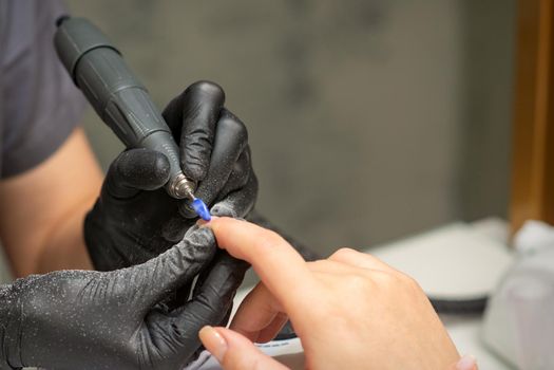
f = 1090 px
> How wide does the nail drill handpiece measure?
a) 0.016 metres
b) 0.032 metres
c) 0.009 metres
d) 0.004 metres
b)
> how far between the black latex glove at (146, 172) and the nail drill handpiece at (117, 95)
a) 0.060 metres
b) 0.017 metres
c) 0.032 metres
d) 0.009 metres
a)
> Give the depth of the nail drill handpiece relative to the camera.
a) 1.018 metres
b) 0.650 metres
b)
